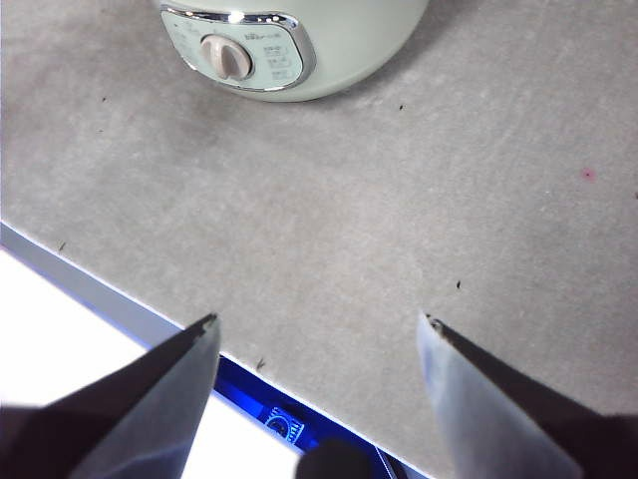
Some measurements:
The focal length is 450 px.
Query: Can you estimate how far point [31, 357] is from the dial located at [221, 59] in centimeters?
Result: 29.4
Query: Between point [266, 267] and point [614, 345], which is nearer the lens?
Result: point [614, 345]
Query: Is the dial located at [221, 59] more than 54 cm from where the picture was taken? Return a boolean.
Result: false
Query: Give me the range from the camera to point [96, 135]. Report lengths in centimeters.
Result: 44.7
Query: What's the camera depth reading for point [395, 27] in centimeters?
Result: 36.2
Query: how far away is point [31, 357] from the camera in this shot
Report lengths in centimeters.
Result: 38.2
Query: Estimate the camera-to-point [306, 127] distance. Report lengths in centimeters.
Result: 41.0
